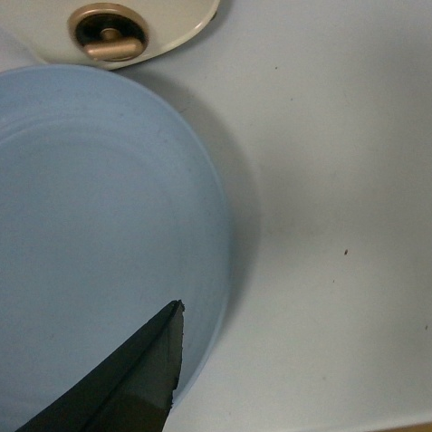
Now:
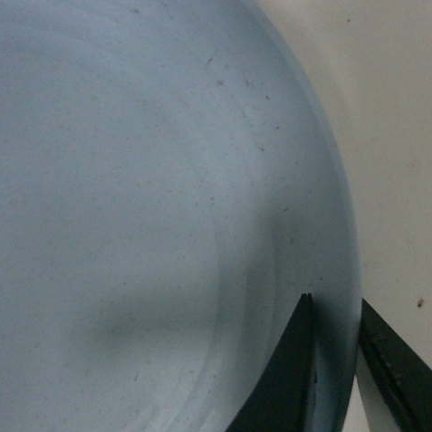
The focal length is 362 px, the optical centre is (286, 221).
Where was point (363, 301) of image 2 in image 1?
on the gripper
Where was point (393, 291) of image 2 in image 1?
[344, 254]
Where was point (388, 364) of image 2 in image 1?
on the gripper
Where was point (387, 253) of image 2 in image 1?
[338, 232]
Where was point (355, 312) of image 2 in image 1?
on the gripper
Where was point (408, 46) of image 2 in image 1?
[343, 111]
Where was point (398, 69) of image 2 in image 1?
[338, 125]
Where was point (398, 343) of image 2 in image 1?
on the gripper
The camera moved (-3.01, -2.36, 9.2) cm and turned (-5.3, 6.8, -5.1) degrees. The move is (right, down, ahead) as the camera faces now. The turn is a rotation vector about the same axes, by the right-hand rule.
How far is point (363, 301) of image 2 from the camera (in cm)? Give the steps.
Same point in image 1: it moves with the camera, so can't triangulate
Estimated depth ≈ 8.6 cm
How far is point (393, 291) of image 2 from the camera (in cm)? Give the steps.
Same point in image 1: (344, 254)
Lens distortion: small
Without the rotation = (344, 254) rotated by (5.3, -6.8, 5.1) degrees = (299, 223)
Parallax in x = 299 − 393 = -94 px
Pixels from centre = 299 − 286 = 13 px
Depth = (focal length × move right − pixels from centre × move ahead) / parallax = (362 × (-3.01) − 13 × 9.2) / (-94) = (-1089.62 − 119.6) / (-94) = -1209.22 / (-94) = 12.9 cm
